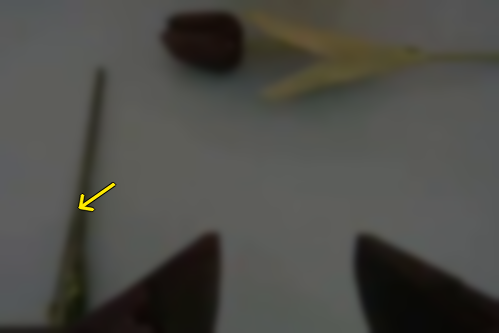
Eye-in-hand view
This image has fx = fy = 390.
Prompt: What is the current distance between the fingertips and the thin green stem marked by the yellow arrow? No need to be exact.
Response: Looks like 149 mm.

